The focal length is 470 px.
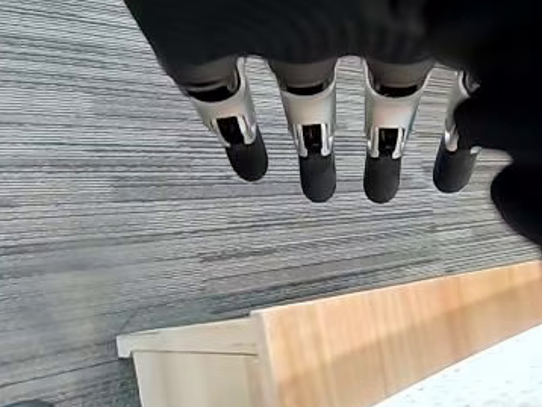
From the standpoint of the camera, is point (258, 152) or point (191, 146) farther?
point (191, 146)

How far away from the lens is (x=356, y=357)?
0.22m

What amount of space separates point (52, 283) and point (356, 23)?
55.2 cm

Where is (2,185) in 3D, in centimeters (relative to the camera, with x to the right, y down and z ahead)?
(-28.1, -1.5, 56.4)

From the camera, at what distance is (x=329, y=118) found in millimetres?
163

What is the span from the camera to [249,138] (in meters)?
0.17

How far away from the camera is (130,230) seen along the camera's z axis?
1.944 ft

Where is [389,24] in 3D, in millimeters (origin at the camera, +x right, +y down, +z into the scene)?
(18, -27, 74)

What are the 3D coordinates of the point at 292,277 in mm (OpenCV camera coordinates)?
(31, 104, 658)

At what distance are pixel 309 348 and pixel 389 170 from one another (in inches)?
3.64

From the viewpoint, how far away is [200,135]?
64.0 cm

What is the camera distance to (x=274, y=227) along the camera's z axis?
657 millimetres

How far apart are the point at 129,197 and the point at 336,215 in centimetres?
28.3

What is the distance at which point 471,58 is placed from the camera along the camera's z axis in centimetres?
6.2

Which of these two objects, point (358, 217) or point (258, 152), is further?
point (358, 217)

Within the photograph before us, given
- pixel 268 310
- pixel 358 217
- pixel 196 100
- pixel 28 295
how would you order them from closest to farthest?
pixel 196 100 → pixel 268 310 → pixel 28 295 → pixel 358 217

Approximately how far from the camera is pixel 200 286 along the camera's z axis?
1.996 ft

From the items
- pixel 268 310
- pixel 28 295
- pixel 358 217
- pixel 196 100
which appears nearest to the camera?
pixel 196 100

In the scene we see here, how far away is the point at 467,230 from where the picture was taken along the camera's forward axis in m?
0.84

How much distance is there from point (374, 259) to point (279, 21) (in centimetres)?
67.5

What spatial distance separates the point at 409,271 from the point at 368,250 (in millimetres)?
96

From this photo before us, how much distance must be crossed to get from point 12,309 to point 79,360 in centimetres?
8.5

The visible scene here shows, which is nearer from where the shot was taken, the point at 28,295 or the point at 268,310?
the point at 268,310
